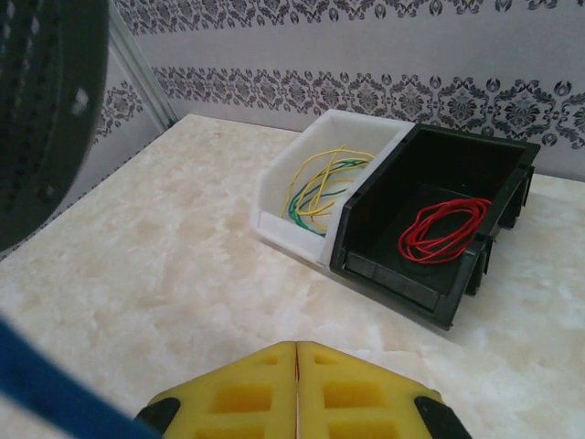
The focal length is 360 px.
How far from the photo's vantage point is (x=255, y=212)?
1.368 ft

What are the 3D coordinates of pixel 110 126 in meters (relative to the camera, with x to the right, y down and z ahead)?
(-0.378, -0.200, 0.739)

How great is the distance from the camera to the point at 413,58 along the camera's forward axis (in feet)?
1.305

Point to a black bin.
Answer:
(403, 283)

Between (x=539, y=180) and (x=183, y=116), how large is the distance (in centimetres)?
68.4

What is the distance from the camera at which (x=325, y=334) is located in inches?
13.29

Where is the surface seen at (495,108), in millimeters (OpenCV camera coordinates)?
(217, -123, 381)

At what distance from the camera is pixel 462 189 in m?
0.399

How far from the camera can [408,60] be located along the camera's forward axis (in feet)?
1.325

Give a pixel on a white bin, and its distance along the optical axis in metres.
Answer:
(275, 197), 0.429 metres

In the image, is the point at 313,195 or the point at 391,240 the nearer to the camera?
the point at 391,240

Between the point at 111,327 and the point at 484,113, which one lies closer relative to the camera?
the point at 484,113

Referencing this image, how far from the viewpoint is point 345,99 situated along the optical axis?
495mm

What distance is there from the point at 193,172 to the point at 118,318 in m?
0.272

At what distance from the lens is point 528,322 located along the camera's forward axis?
29.4 centimetres

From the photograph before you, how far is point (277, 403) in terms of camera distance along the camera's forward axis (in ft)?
0.206

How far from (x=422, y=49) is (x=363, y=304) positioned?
0.278 meters

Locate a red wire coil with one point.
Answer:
[445,229]

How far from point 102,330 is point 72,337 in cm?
4.1

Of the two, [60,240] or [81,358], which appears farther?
[60,240]
